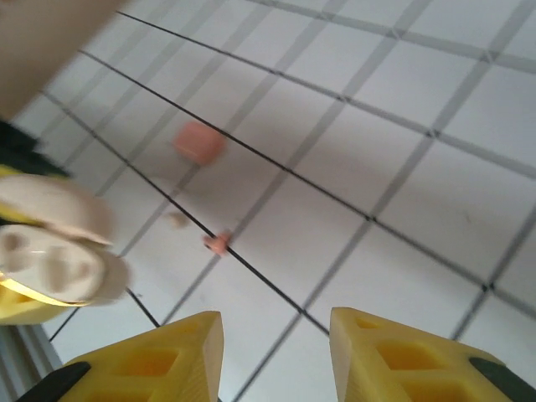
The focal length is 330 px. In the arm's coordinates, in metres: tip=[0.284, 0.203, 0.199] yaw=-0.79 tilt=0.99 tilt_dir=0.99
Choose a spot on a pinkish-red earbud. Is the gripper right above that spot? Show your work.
Pinkish-red earbud: pixel (199, 142)
Going straight down, the gripper lands at: (351, 360)
Offset right in the image ~ -0.137 m
Offset up in the image ~ 0.226 m
Image right, in the arm's axes = (cos(yaw), sin(yaw)) = (cos(-0.79), sin(-0.79)) = (0.704, -0.710)
Image up, in the arm's axes = (-sin(yaw), cos(yaw)) = (0.710, 0.704)
Move = offset right * image right + offset up * image up = -0.137 * (0.704, -0.710) + 0.226 * (0.710, 0.704) = (0.064, 0.256) m
Goal = tip + move = (0.284, 0.203) + (0.064, 0.256) = (0.348, 0.459) m
Length of the move = sqrt(0.064**2 + 0.256**2) = 0.264 m
Lined up (within 0.02 m)? 0.264 >= 0.02, so no
